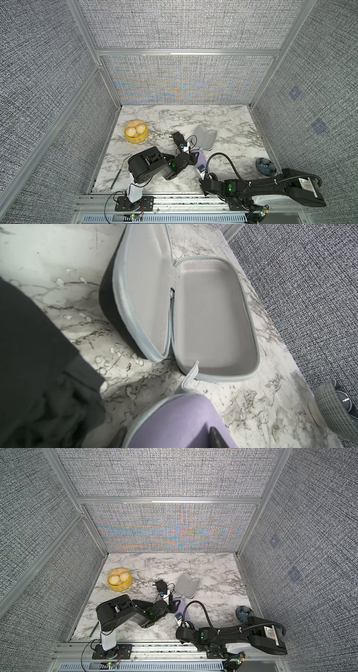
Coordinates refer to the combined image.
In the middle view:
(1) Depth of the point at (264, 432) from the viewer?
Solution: 20.9 cm
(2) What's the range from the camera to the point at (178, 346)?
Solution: 16.5 cm
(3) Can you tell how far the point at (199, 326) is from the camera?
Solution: 18.6 cm
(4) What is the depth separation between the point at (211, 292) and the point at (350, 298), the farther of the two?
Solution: 25.4 cm
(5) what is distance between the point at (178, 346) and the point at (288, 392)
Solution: 27.7 cm
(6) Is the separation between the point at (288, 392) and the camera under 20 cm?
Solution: no
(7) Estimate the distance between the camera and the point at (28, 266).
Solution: 10.2 cm
